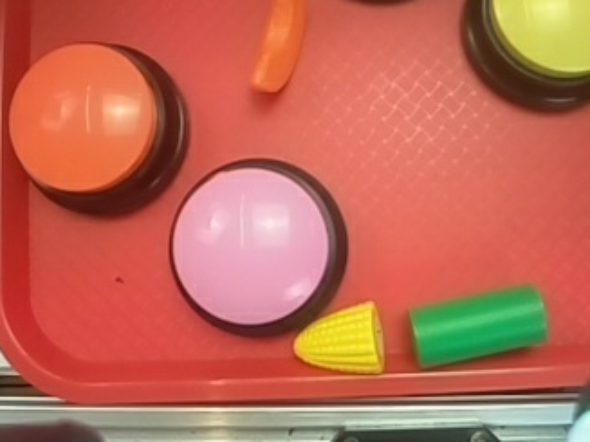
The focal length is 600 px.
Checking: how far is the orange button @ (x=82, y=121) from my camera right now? That's 28.1 cm.
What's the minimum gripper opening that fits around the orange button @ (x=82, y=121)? Around 7.3 cm across.
